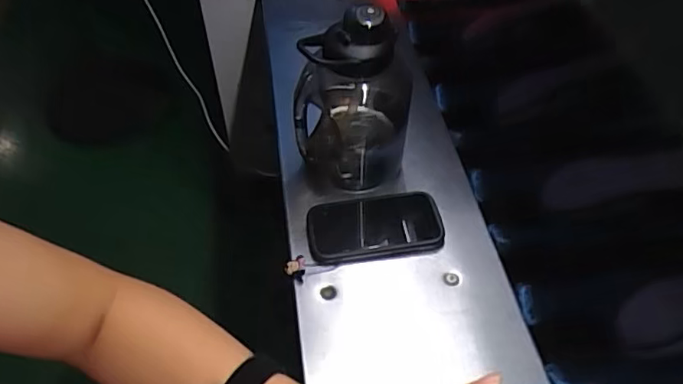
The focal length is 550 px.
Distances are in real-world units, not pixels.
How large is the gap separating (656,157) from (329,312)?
0.460 meters

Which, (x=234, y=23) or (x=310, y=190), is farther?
(x=234, y=23)

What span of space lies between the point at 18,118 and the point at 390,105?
1641 millimetres

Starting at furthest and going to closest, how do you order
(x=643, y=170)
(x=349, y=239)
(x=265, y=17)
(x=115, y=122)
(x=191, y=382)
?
(x=115, y=122) > (x=265, y=17) > (x=643, y=170) > (x=349, y=239) > (x=191, y=382)

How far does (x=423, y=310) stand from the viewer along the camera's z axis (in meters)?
0.586

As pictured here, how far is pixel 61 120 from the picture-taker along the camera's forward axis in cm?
181.0

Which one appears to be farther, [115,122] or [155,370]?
[115,122]

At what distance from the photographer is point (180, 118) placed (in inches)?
63.43

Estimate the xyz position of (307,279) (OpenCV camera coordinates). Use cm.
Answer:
(-3.9, 9.9, 62.0)

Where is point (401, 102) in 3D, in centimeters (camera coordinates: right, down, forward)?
(7.6, -11.4, 69.6)

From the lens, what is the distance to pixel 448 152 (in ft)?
2.601

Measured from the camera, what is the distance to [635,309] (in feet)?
2.101

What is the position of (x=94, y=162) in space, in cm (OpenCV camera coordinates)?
(-82.6, -9.9, 181.1)

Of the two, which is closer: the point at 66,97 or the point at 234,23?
the point at 234,23

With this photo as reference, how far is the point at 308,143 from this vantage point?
0.706m

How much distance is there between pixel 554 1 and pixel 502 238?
46.4 centimetres

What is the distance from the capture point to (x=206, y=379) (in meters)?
0.354

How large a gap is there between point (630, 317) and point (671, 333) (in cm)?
4.3

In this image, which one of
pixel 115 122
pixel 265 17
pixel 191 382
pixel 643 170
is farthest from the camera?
pixel 115 122

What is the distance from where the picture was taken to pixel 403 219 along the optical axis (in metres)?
0.662

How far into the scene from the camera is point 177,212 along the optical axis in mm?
1824

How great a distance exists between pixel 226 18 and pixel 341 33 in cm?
74.6

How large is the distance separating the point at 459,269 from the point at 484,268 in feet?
0.101
